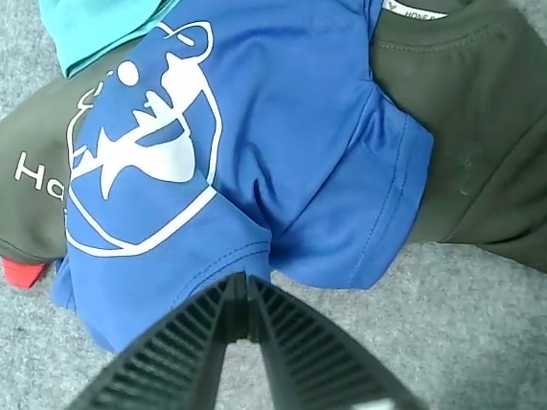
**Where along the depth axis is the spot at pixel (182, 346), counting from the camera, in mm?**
Roughly 99mm.

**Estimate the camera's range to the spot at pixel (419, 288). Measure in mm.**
Roughly 255mm.

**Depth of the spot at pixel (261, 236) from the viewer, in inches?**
Roughly 8.9in.

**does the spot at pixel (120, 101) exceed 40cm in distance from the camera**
No.

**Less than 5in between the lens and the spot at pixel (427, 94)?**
No.

